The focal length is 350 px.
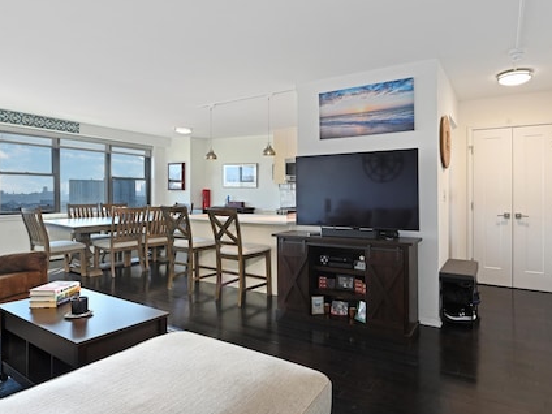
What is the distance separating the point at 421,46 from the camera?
280cm

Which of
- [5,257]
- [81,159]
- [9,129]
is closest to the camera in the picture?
[5,257]

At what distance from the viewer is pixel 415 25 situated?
8.09 ft

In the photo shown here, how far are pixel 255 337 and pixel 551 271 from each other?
3.58 meters

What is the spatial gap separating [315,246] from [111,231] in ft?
10.6

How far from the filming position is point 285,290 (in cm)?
361

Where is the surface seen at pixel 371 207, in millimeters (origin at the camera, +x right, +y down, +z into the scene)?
(914, 1, 3228)

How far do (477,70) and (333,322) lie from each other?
285cm

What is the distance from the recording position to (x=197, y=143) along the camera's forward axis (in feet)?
26.8

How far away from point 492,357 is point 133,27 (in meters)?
3.67

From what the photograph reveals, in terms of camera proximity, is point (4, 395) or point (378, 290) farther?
point (378, 290)

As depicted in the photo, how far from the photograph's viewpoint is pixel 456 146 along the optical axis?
4272mm

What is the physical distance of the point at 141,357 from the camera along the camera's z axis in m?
1.53

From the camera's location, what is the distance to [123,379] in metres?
1.35

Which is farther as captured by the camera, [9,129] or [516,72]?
[9,129]

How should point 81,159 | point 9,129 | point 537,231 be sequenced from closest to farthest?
point 537,231, point 9,129, point 81,159

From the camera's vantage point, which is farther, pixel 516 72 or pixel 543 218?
pixel 543 218

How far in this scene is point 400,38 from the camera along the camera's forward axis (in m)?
2.69

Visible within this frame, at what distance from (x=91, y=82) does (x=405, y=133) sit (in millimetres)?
3553

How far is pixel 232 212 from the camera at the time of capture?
12.6 feet

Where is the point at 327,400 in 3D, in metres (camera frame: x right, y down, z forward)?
(0.20, 0.73, 1.36)

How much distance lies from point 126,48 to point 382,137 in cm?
247

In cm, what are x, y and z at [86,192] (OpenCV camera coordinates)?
(-359, -31, 718)
